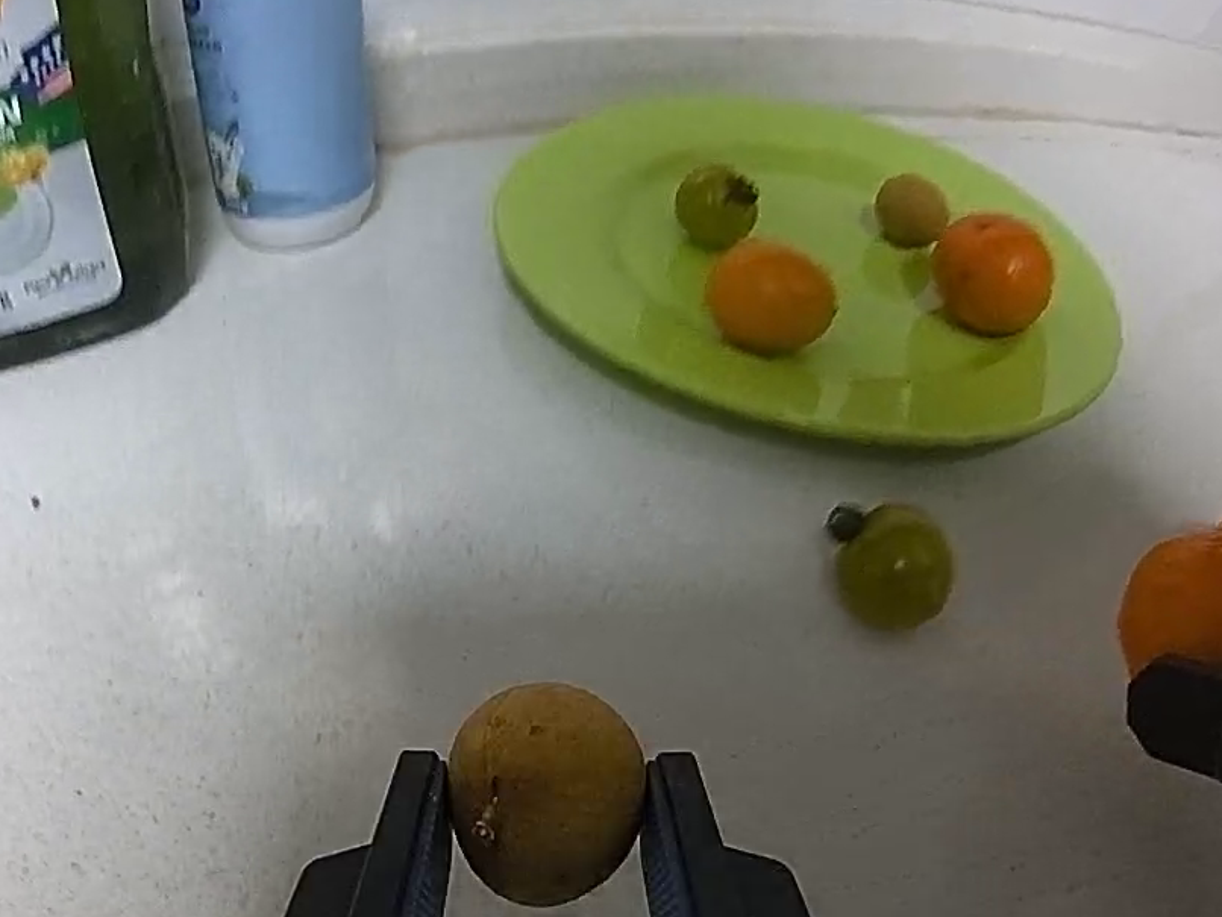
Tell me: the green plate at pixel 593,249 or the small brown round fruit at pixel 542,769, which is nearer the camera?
The small brown round fruit, by the look of it.
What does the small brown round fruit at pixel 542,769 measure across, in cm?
2.3 centimetres or so.
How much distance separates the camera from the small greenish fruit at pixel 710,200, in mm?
Roughly 294 millimetres from the viewpoint.
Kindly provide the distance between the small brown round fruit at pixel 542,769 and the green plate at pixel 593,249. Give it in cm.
Approximately 22.3 centimetres.
